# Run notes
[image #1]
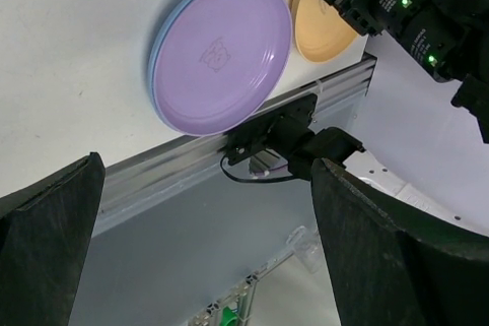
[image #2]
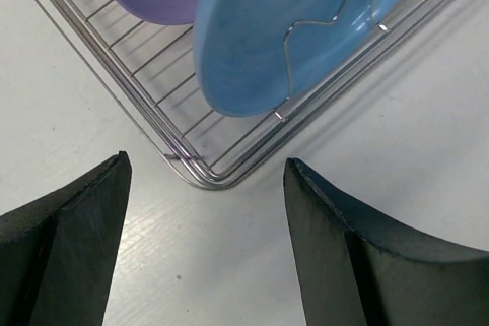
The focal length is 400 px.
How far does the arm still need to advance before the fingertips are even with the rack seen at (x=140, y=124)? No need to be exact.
11 cm

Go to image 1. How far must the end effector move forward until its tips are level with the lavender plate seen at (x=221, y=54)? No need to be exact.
29 cm

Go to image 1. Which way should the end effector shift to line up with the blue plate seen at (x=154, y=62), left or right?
left

